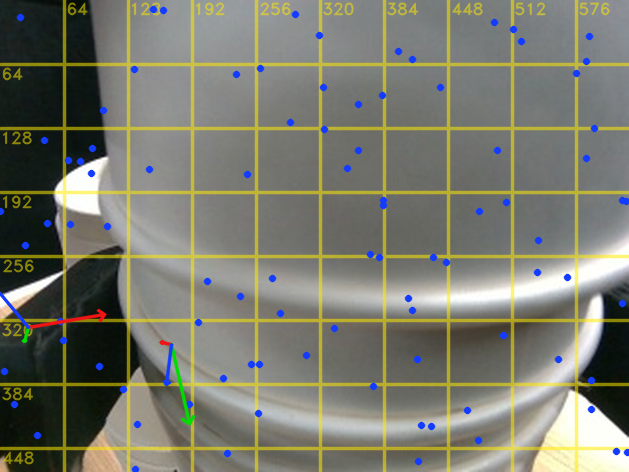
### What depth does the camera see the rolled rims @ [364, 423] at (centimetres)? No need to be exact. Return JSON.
{"value_cm": 6}

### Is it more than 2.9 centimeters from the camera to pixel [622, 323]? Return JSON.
{"value": true}

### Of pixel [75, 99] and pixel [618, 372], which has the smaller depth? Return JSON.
{"value": "pixel [618, 372]"}

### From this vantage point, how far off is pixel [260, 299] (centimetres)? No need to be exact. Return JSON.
{"value_cm": 5}

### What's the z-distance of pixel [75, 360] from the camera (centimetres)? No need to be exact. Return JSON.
{"value_cm": 7}

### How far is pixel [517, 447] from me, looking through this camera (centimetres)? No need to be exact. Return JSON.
{"value_cm": 7}

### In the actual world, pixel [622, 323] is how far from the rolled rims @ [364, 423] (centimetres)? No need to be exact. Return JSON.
{"value_cm": 5}

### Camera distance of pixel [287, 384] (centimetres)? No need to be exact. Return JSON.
{"value_cm": 6}

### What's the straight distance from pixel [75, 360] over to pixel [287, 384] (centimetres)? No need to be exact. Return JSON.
{"value_cm": 4}

